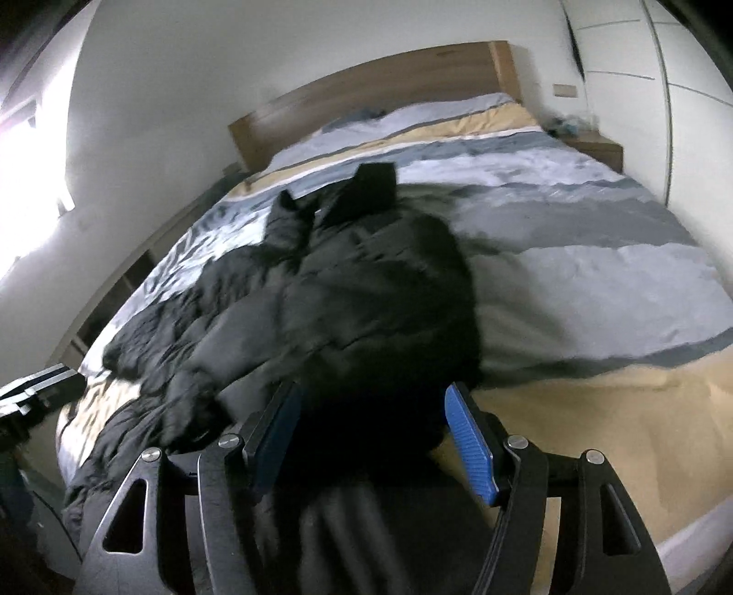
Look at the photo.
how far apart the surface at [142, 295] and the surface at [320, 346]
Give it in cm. Between the surface at [142, 295] and the surface at [320, 346], the distance is 100.5 centimetres.
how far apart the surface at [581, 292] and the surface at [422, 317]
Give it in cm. Between the surface at [581, 292] and the surface at [422, 317], the distance is 20.1 centimetres.
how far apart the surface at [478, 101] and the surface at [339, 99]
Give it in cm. Between the surface at [478, 101] and the surface at [339, 99], the distance is 80.9 centimetres.
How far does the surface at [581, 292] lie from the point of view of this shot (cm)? The estimated depth of the surface at [581, 292] from the camera is 25.0 centimetres.
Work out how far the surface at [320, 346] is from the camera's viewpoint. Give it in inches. The surface at [320, 346] lies at roughly 7.7 inches from the camera.
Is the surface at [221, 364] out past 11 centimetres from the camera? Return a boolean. True
